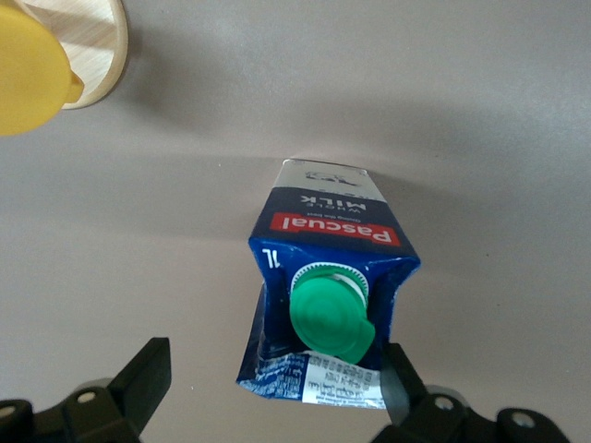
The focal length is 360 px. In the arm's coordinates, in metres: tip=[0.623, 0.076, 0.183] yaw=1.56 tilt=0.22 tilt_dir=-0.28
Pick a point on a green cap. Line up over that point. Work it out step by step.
Green cap: at (329, 291)
Going straight down, the gripper lands at: (275, 360)
Error right in the picture ≈ 0.024 m
Error up in the picture ≈ 0.044 m
Picture right, in the arm's axes = (cos(yaw), sin(yaw)) = (cos(1.56), sin(1.56)) = (0.011, 1.000)
Picture up, in the arm's axes = (-sin(yaw), cos(yaw)) = (-1.000, 0.011)
Move = error right × picture right + error up × picture up = 0.024 × (0.011, 1.000) + 0.044 × (-1.000, 0.011) = (-0.044, 0.024) m
Target = tip + move = (0.623, 0.076) + (-0.044, 0.024) = (0.579, 0.100) m
Distance to move = √((-0.044)² + 0.024²) = 0.050 m
Already lined up (within 0.02 m)? 0.050 ≥ 0.02, so no
